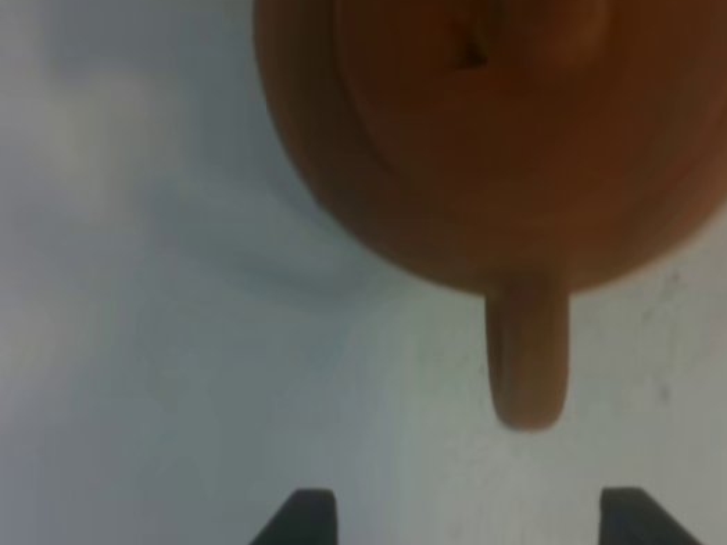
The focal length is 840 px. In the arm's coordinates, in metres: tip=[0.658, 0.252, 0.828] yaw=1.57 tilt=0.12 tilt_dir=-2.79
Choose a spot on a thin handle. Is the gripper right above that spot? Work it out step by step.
Thin handle: pixel (529, 314)
Going straight down, the gripper lands at: (478, 338)
Error right in the picture ≈ 0.009 m
Error up in the picture ≈ 0.023 m
Picture right, in the arm's axes = (cos(yaw), sin(yaw)) = (cos(1.57), sin(1.57)) = (0.001, 1.000)
Picture up, in the arm's axes = (-sin(yaw), cos(yaw)) = (-1.000, 0.001)
Move = error right × picture right + error up × picture up = 0.009 × (0.001, 1.000) + 0.023 × (-1.000, 0.001) = (-0.023, 0.009) m
Target = tip + move = (0.658, 0.252) + (-0.023, 0.009) = (0.635, 0.261) m
Length of the move = √((-0.023)² + 0.009²) = 0.025 m
Lined up (within 0.02 m)? 0.025 ≥ 0.02, so no
